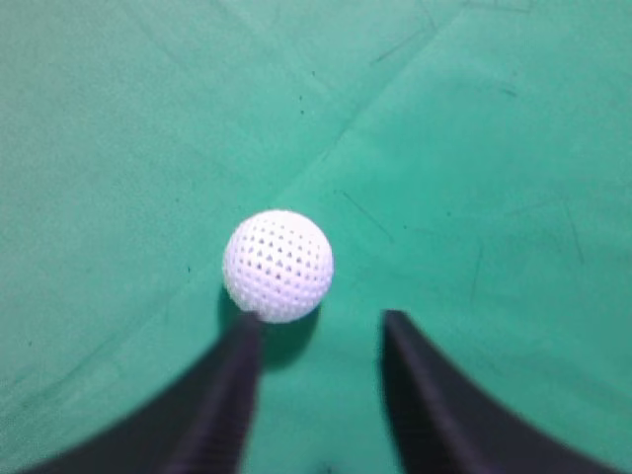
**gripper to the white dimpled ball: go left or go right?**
left

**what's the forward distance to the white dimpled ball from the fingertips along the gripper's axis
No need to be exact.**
around 4 centimetres

